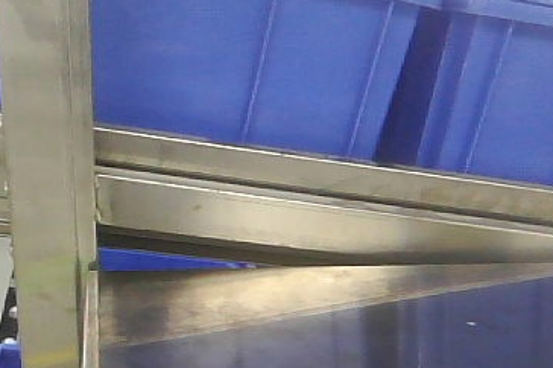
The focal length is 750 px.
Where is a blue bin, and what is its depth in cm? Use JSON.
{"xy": [518, 90], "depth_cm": 66.3}
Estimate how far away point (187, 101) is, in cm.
65.3
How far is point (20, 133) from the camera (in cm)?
54.3
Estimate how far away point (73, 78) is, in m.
0.54
